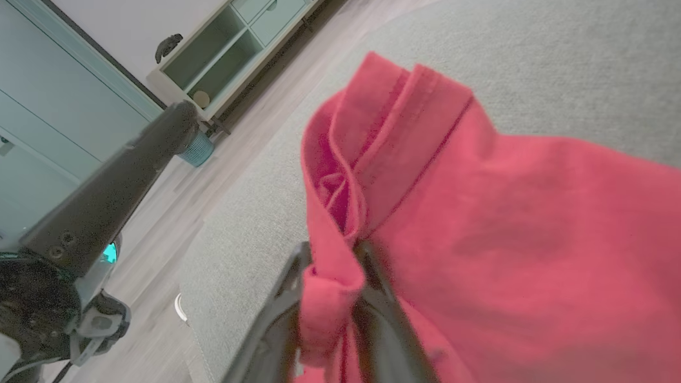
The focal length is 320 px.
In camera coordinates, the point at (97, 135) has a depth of 2.308 meters.
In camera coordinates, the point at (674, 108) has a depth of 0.141 meters.
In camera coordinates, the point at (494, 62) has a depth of 0.250 meters.
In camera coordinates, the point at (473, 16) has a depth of 0.338 meters.
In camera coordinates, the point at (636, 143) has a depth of 0.141 meters.
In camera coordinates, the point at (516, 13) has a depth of 0.287 meters.
